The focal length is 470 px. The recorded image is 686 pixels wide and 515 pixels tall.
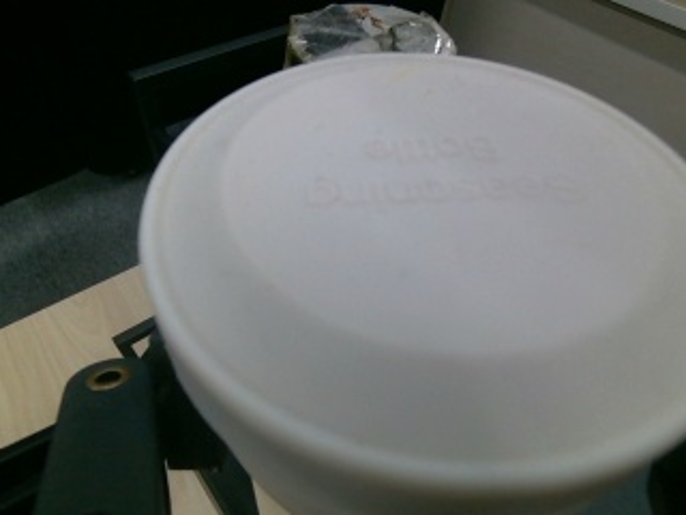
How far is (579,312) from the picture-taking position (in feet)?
0.206

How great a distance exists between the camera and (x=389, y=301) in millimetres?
63

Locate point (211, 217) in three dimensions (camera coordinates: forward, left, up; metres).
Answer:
(0.072, 0.020, 0.006)

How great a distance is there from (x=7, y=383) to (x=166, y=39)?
101.2cm

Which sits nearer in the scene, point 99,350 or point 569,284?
point 569,284

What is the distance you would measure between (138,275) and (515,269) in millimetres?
594

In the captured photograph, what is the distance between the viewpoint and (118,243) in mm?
1411

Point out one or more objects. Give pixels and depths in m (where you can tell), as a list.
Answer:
- silver-lidded jar [371,31]
- white lid [446,247]: 0.069 m

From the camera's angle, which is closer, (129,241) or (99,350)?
(99,350)

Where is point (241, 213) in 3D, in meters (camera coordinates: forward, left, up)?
(0.072, 0.016, 0.007)

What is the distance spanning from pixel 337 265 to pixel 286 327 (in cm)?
1.2

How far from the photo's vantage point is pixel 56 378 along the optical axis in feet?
1.614

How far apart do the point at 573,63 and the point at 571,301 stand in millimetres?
1611

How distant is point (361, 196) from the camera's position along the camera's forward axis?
0.075 meters

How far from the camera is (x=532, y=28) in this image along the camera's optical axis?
1.440 m

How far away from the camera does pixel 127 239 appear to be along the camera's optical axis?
1.421 metres

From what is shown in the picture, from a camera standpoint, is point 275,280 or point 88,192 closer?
point 275,280

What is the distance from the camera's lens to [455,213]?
7.3 centimetres
